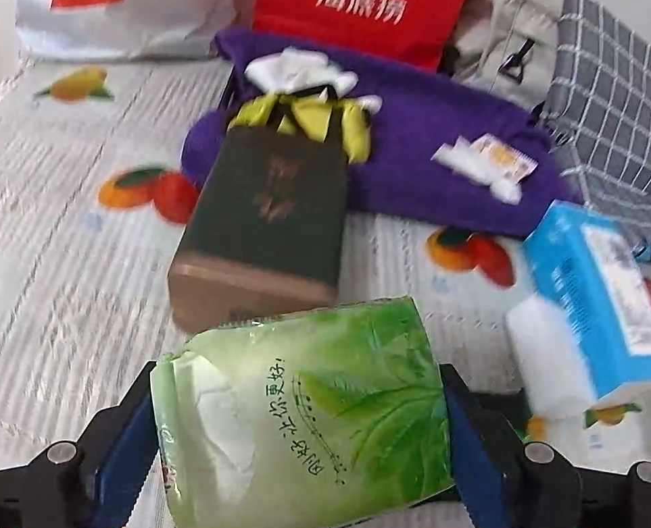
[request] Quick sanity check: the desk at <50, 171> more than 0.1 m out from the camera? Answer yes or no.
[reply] yes
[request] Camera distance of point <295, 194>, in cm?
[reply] 21.7 cm
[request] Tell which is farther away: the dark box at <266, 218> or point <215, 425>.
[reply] the dark box at <266, 218>
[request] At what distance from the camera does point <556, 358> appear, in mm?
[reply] 230 mm
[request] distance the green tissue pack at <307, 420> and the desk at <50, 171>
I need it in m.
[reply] 0.289 m
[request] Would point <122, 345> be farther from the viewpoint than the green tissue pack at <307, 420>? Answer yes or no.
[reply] yes
